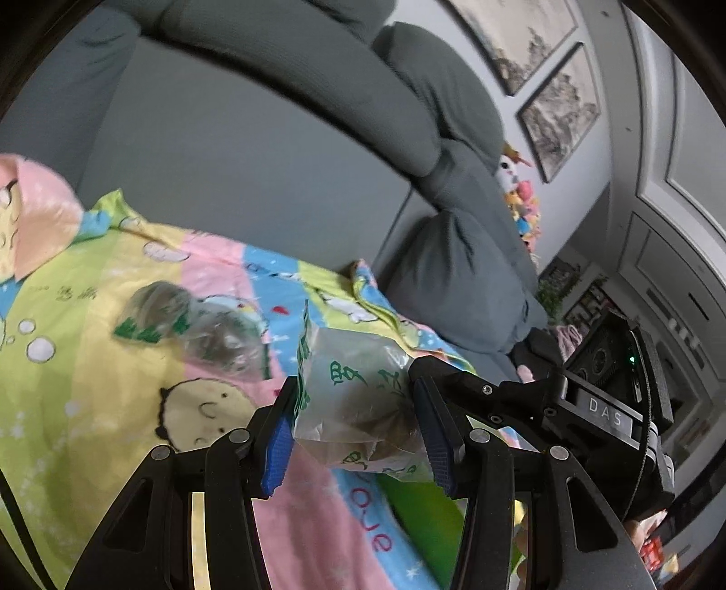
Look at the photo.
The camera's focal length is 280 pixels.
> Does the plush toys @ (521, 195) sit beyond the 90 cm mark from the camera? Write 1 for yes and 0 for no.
1
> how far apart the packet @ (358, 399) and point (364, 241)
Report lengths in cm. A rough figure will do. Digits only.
61
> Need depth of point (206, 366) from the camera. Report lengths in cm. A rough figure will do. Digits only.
26
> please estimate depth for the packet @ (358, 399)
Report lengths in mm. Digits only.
117
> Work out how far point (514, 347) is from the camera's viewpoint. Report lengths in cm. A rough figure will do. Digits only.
137
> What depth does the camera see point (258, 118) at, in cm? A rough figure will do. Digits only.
40
